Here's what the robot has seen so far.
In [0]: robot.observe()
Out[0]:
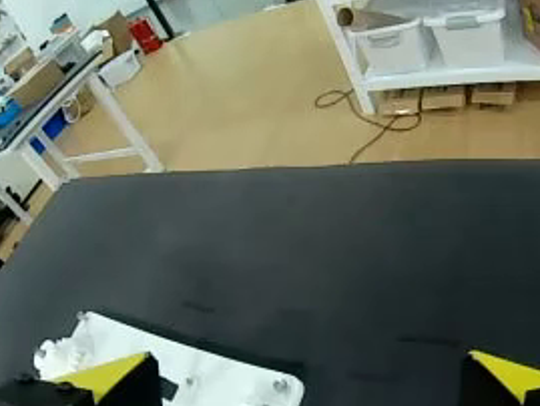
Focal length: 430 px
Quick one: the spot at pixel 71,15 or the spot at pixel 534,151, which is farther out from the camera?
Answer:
the spot at pixel 71,15
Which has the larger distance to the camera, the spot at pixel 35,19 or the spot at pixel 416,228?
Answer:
the spot at pixel 35,19
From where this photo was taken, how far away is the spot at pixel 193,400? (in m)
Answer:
0.31 meters
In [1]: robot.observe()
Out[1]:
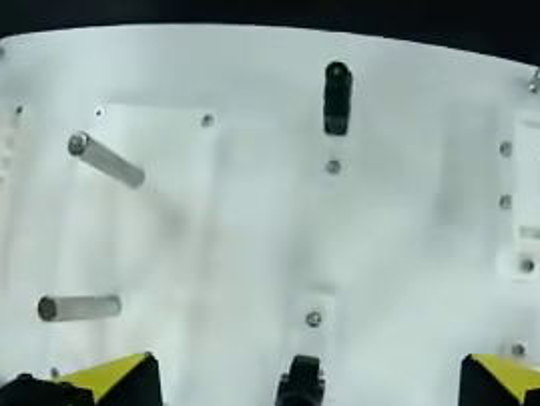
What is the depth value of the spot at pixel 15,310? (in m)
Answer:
0.16 meters
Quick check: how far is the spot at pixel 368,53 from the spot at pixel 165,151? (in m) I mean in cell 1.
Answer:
0.09 meters
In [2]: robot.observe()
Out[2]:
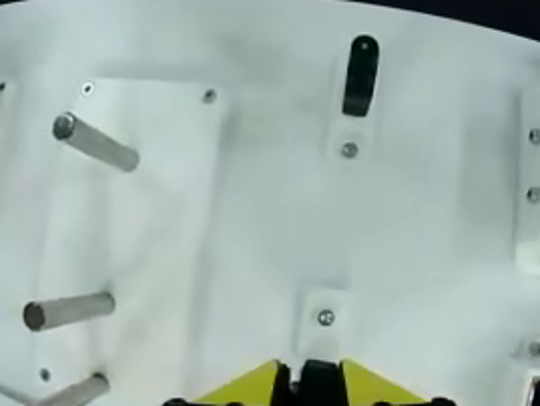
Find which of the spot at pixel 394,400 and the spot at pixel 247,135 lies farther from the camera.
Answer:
the spot at pixel 247,135
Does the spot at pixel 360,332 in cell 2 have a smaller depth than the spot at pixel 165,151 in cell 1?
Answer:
yes
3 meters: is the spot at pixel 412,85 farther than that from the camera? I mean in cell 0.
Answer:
no
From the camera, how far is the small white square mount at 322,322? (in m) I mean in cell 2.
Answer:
0.13 meters
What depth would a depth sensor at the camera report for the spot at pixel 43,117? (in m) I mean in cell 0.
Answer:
1.66 meters
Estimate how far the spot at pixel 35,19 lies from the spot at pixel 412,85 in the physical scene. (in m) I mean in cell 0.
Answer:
3.58 meters
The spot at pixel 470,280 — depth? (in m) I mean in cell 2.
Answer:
0.13 meters
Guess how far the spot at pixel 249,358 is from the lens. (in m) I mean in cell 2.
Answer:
0.13 meters
